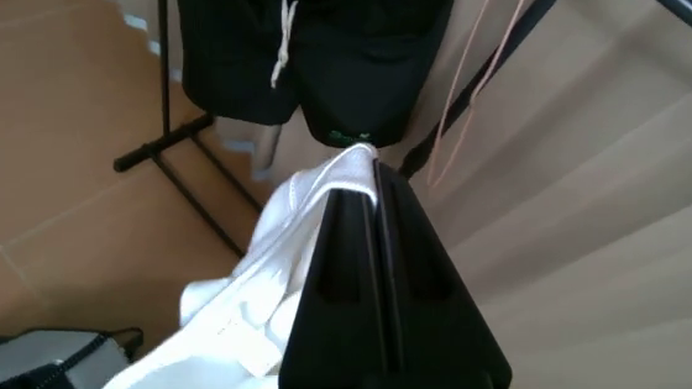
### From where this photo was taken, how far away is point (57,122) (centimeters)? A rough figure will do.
140 centimeters

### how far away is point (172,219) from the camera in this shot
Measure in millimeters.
1375 millimeters

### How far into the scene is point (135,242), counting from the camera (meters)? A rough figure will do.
1.29 meters

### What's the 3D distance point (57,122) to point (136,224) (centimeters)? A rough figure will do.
50 centimeters

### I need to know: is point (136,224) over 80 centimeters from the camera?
yep

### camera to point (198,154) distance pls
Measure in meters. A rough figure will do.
1.54 meters

